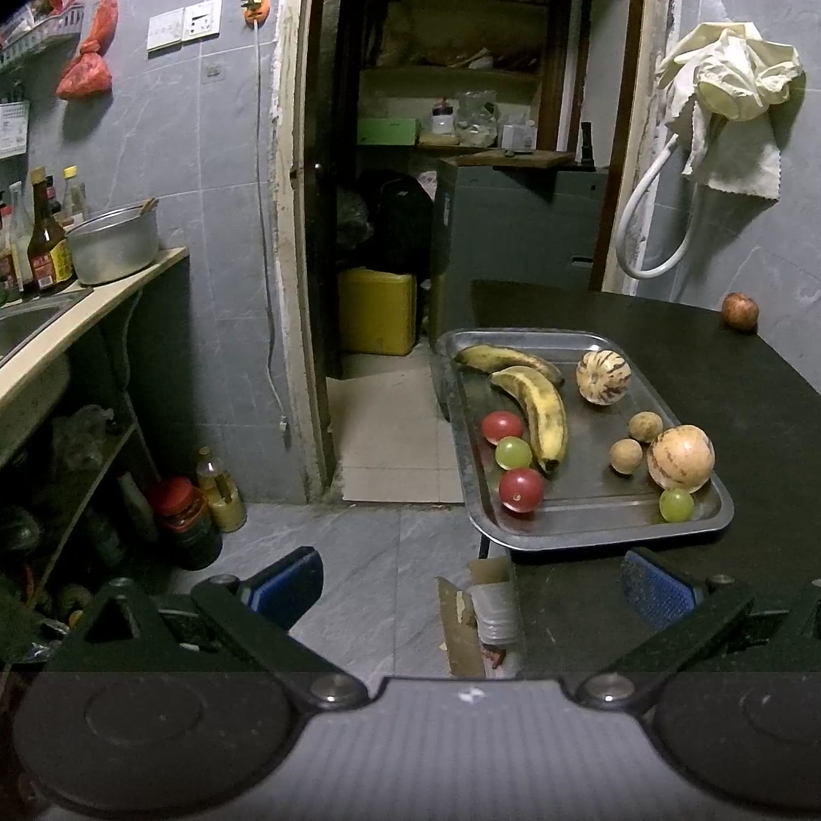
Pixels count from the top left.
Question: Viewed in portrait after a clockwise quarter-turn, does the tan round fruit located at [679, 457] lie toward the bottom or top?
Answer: bottom

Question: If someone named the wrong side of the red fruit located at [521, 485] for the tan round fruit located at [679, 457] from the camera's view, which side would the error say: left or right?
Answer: left

